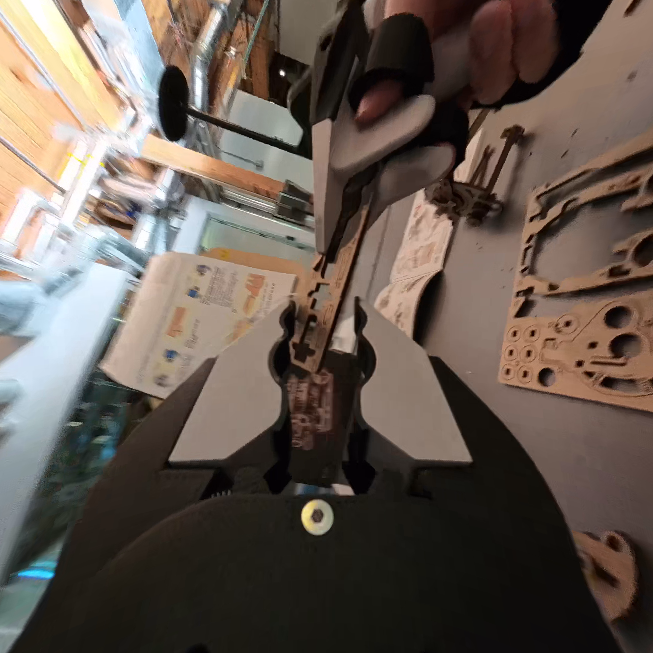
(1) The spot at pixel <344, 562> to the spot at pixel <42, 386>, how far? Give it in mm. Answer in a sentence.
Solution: The segment joining the spot at pixel <344, 562> and the spot at pixel <42, 386> has a length of 3374 millimetres.
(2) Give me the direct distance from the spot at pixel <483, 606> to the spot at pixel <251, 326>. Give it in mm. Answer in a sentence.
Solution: The distance of the spot at pixel <483, 606> from the spot at pixel <251, 326> is about 497 millimetres.
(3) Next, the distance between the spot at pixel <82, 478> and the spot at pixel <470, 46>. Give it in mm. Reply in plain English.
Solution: Straight-line distance, the spot at pixel <82, 478> to the spot at pixel <470, 46>: 5018 millimetres.
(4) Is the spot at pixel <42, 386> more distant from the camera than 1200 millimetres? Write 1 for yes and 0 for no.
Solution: 1
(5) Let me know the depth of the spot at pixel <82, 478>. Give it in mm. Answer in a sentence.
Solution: From the lens, the spot at pixel <82, 478> is about 3461 millimetres away.
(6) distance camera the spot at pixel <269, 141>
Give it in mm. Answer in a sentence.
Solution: In camera coordinates, the spot at pixel <269, 141> has a depth of 1846 millimetres.
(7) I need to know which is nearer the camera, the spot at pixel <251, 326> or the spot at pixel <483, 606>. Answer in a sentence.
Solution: When the spot at pixel <251, 326> and the spot at pixel <483, 606> are compared by distance to the camera, the closer is the spot at pixel <483, 606>.
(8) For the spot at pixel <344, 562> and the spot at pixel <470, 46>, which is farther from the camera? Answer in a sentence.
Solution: Seen from the camera, of the spot at pixel <344, 562> and the spot at pixel <470, 46> the further one is the spot at pixel <470, 46>.
